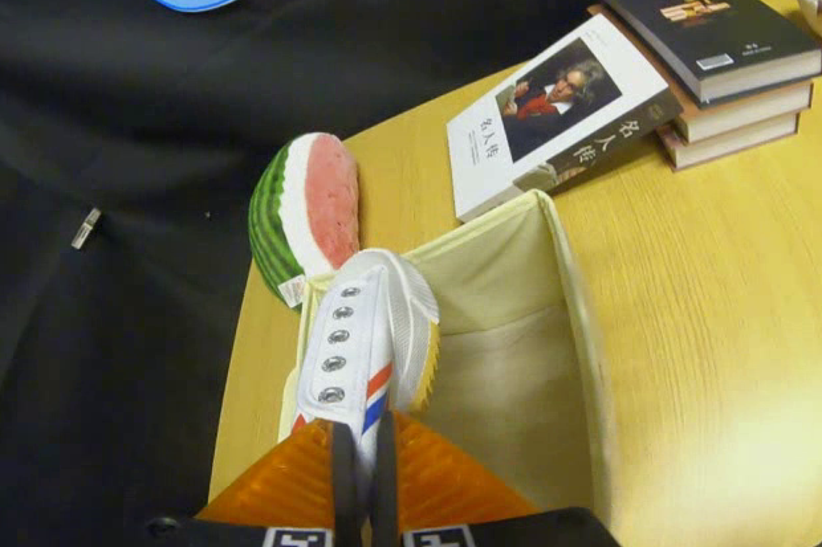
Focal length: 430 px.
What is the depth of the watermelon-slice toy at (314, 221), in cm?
53.7
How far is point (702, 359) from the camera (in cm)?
26.3
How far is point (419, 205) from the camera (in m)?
0.561
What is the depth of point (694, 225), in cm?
32.5
